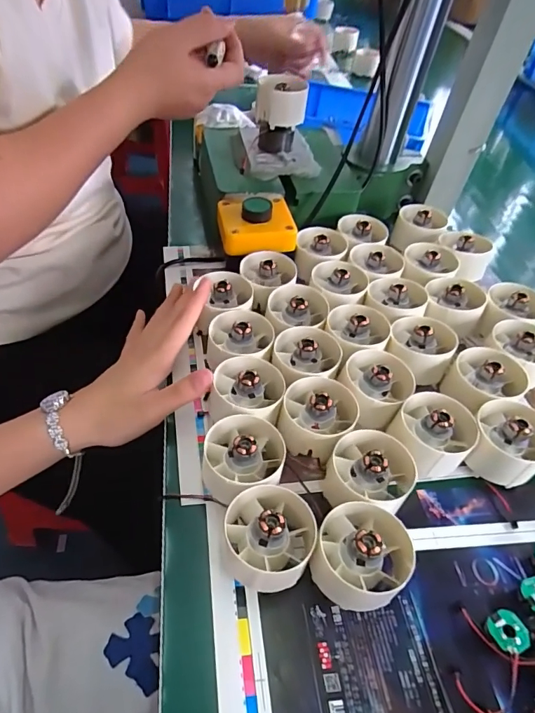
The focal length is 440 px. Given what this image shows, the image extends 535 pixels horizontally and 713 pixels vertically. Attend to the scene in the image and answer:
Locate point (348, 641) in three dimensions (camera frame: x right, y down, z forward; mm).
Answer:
(43, 159, 238)

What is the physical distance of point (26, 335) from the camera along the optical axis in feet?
1.648

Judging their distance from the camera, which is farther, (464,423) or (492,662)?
(464,423)

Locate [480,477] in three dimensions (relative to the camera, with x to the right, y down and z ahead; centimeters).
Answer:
(14.6, 8.6, 31.9)

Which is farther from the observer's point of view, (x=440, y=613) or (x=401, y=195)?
(x=401, y=195)

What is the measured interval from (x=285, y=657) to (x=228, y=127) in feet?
1.842

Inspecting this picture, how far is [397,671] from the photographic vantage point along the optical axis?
23.1 cm

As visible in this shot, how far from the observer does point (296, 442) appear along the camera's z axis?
30.3 cm

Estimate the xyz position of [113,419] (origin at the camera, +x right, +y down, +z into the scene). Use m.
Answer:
(-0.115, 0.048, 0.314)

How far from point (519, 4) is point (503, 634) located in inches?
19.98

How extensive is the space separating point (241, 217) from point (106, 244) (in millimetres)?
205

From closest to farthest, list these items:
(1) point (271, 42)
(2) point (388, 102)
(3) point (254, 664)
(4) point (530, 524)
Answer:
(3) point (254, 664), (4) point (530, 524), (2) point (388, 102), (1) point (271, 42)

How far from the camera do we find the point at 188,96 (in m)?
0.461

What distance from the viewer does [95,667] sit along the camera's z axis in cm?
33.9

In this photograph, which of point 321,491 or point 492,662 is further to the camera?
point 321,491

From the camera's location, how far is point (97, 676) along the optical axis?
13.20 inches

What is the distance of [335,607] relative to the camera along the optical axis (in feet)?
0.816

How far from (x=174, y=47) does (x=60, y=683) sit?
565 millimetres

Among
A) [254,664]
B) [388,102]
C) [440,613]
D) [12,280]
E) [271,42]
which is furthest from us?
[271,42]

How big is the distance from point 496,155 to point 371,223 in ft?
3.689

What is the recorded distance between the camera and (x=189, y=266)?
463 millimetres

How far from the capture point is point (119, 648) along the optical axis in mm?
349

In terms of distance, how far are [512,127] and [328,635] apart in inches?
45.15
